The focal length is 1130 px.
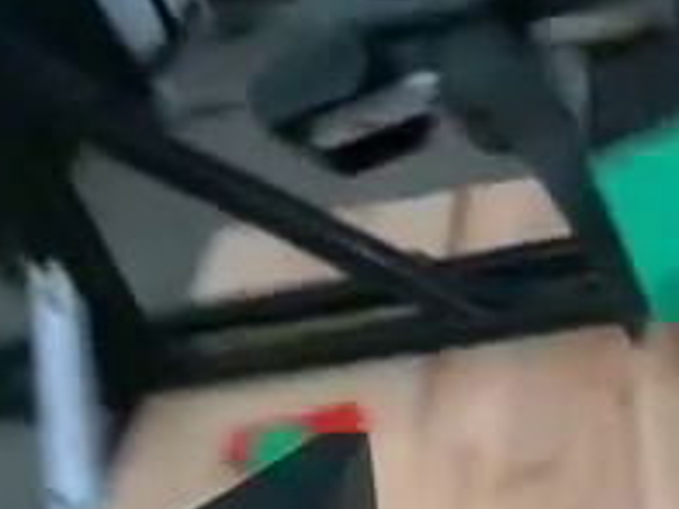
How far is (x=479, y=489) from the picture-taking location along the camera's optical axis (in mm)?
592

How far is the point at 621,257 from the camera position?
0.26 meters

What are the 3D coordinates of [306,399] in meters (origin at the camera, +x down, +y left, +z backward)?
(0.088, 0.016, -0.703)

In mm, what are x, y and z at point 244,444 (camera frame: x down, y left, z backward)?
(111, 51, -685)

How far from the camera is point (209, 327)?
77.3 centimetres

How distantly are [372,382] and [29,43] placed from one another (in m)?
0.26

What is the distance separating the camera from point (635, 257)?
0.24 m

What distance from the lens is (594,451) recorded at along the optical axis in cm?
58.3

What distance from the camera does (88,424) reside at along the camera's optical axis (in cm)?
70.0

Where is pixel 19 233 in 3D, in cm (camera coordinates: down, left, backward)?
(-1.1, 17.5, -69.6)

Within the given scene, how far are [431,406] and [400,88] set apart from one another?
395mm

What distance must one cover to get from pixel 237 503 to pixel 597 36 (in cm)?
21.3

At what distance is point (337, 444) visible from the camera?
0.344ft

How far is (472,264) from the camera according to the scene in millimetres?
730

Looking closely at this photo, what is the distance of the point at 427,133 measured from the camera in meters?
0.30
